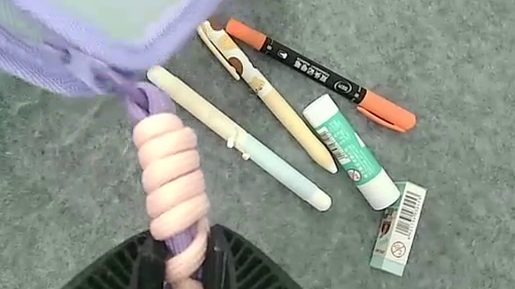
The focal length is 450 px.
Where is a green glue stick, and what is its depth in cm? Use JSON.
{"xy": [350, 152], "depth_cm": 28.4}
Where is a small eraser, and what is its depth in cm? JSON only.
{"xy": [399, 229], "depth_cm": 28.8}
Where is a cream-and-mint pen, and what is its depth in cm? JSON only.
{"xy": [234, 137], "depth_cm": 27.6}
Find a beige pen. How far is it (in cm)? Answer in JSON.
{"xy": [269, 97], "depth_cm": 28.4}
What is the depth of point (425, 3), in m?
0.32
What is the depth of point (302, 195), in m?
0.29
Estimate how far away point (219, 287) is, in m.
0.12
